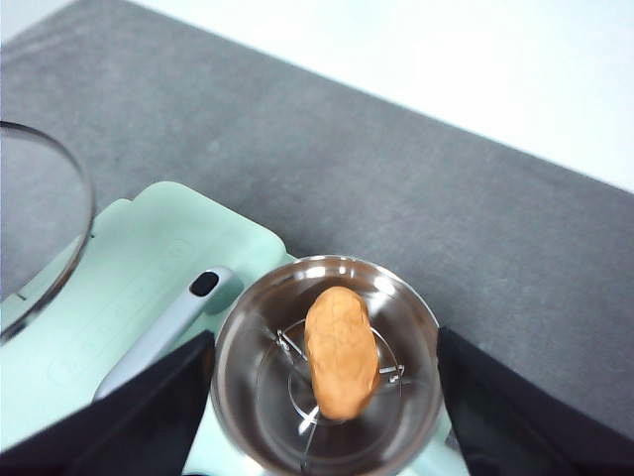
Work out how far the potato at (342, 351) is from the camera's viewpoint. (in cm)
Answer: 29.5 cm
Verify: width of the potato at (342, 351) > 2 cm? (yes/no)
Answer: yes
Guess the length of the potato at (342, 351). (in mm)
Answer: 88 mm
